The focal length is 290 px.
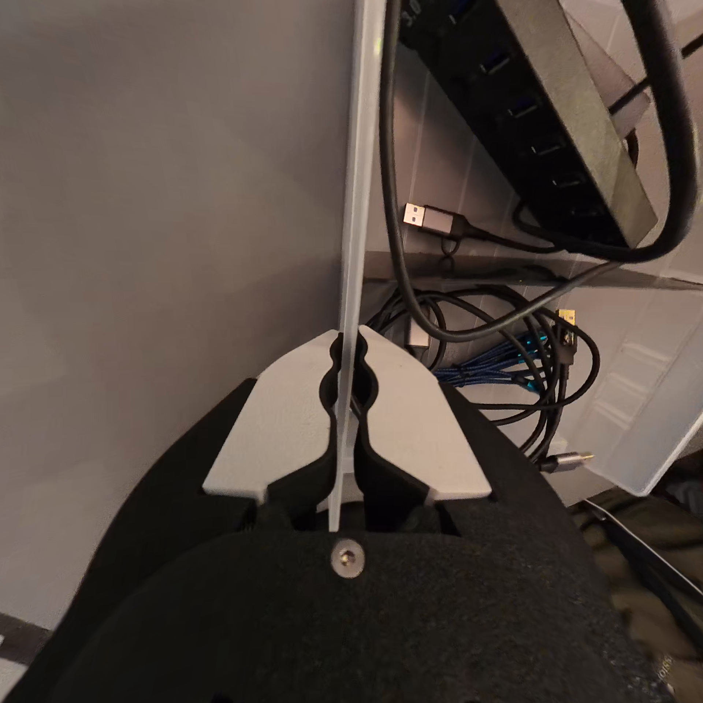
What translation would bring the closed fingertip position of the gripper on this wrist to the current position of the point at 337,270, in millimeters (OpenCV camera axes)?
(-9, -46, 54)

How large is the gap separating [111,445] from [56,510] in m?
0.088

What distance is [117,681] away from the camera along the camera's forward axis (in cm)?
3.7

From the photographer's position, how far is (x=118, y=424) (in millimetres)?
221

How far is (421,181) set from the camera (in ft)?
0.579

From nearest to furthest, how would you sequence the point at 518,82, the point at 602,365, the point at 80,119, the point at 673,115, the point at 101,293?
the point at 673,115 → the point at 518,82 → the point at 80,119 → the point at 101,293 → the point at 602,365

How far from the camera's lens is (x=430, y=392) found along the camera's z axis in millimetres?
91

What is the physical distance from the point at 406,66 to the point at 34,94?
0.177m

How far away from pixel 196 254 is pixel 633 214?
0.237m

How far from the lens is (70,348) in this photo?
0.625ft

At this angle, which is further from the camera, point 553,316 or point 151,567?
point 553,316

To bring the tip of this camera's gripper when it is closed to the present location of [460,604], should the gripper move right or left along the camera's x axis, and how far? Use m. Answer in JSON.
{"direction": "right", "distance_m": 0.017}

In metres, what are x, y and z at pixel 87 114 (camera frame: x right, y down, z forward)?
(-0.129, -0.115, 0.144)

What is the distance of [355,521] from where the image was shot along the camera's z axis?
0.989 ft

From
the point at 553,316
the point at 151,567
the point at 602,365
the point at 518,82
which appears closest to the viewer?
the point at 151,567

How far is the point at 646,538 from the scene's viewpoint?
41.6cm

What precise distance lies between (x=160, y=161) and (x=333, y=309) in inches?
4.93

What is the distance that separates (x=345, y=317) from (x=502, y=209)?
148 millimetres

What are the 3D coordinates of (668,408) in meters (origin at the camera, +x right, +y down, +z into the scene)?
(0.215, 0.039, 0.201)

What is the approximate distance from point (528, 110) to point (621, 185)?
2.33 inches

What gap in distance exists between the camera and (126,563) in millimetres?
51

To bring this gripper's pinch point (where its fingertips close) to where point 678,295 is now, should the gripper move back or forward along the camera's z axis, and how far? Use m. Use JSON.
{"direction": "forward", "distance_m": 0.063}

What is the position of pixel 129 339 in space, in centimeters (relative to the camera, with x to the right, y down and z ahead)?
(-14.7, -0.8, 19.5)

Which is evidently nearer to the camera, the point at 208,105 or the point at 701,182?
the point at 208,105

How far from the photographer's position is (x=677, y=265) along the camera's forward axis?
0.722ft

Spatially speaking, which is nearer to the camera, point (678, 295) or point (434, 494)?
point (434, 494)

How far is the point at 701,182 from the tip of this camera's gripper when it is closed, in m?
0.260
